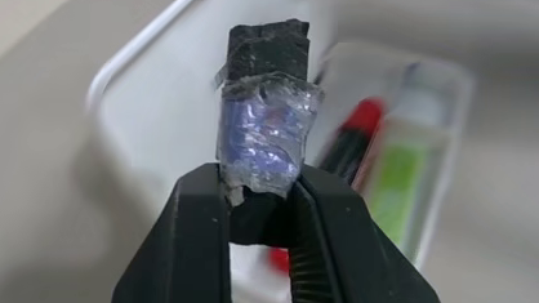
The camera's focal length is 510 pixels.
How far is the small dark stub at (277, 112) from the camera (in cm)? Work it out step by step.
Physical size ~ 1.8 cm
Opposite edges: (221, 112), (316, 112)
Apparent size = 316 - 221 = 95 px
Distance = focal length * physical size / apparent size = 510 * 1.8 / 95 = 9.7 cm
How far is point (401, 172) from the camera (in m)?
0.26
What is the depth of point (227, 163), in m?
0.09
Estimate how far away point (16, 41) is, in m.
0.39
